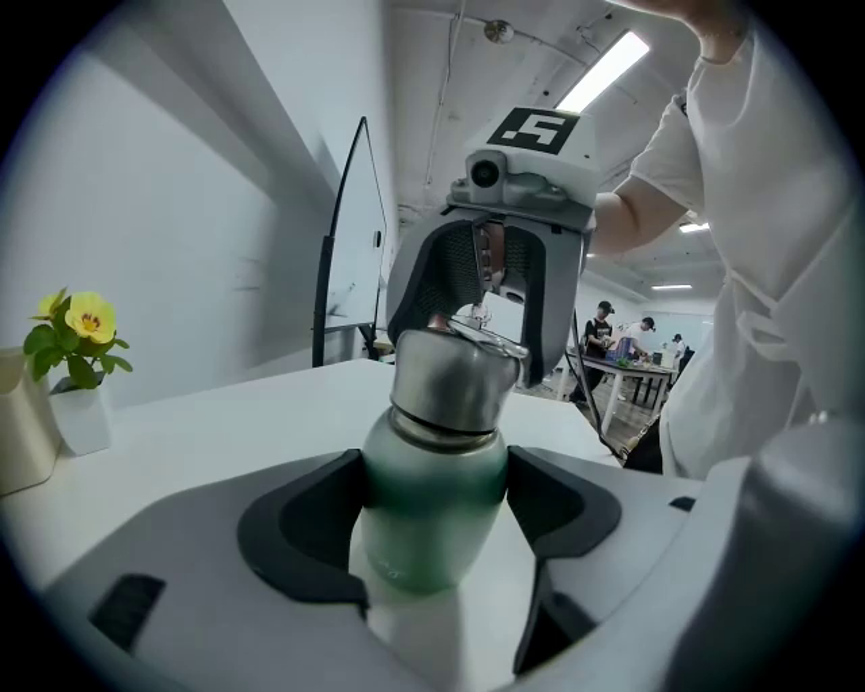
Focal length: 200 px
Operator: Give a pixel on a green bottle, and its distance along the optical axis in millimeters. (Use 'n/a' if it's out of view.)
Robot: (430, 508), 62mm
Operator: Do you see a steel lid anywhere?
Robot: Yes.
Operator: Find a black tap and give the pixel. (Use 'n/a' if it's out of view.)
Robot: n/a
